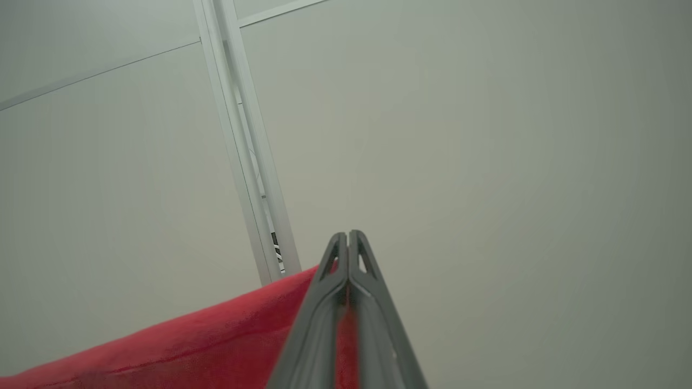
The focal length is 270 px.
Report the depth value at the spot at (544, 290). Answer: 42.4 centimeters.
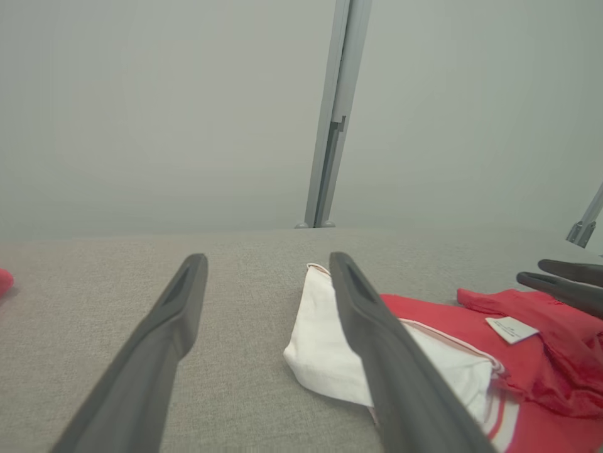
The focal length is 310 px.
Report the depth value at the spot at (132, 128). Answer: 56.4 centimeters.
